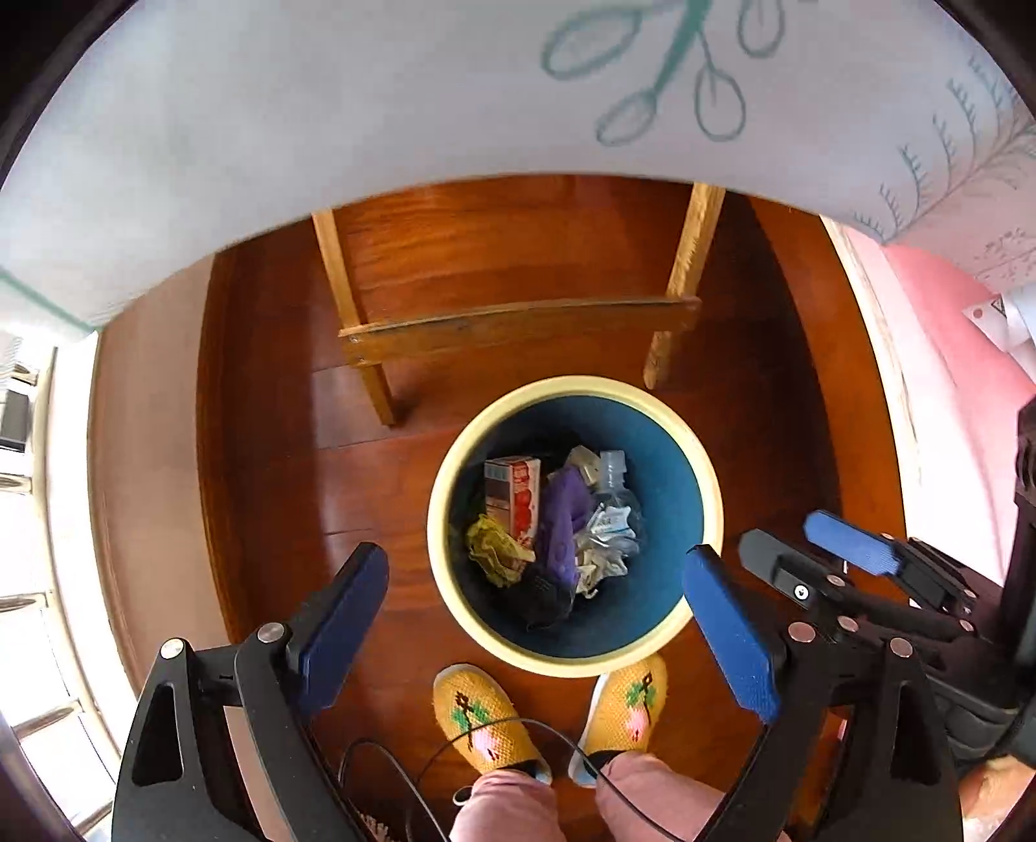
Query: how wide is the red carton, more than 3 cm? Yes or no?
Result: yes
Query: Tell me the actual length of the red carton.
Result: Best guess, 8.7 cm.
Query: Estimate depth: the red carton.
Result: 41.3 cm from the camera.
